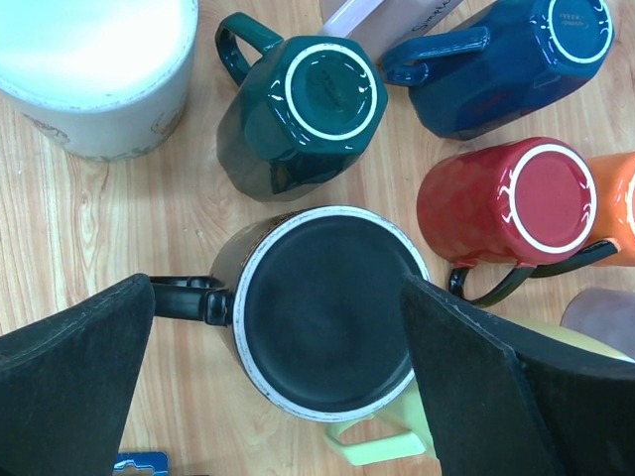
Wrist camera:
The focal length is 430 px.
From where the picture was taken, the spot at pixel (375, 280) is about 211 mm away.
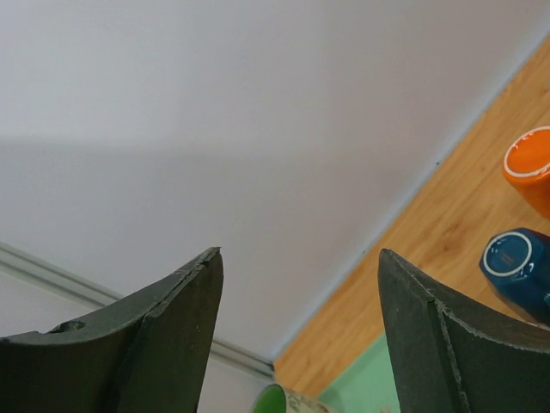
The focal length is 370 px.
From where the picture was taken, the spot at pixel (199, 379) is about 118 mm away.
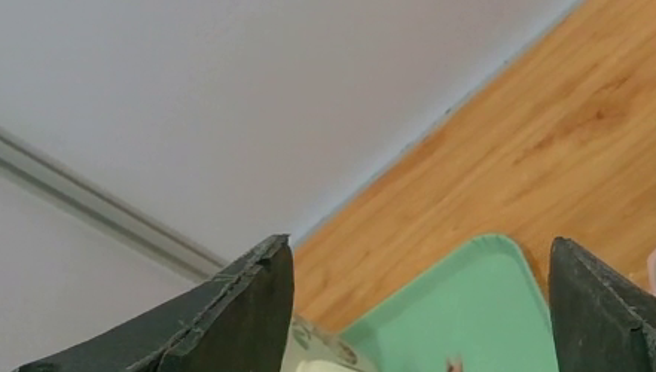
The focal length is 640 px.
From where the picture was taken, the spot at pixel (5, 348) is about 547 mm away.
